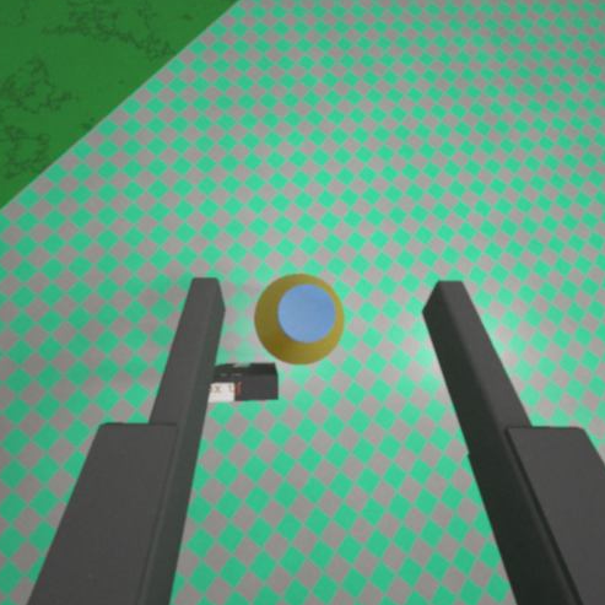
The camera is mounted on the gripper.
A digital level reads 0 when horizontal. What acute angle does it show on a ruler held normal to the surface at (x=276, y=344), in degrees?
33

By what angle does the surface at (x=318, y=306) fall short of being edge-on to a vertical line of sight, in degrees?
90

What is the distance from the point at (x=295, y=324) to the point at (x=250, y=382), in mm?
46

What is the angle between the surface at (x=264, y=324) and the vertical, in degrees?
33

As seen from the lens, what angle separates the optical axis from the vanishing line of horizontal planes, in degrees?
81

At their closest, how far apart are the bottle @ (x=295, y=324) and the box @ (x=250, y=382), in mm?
6

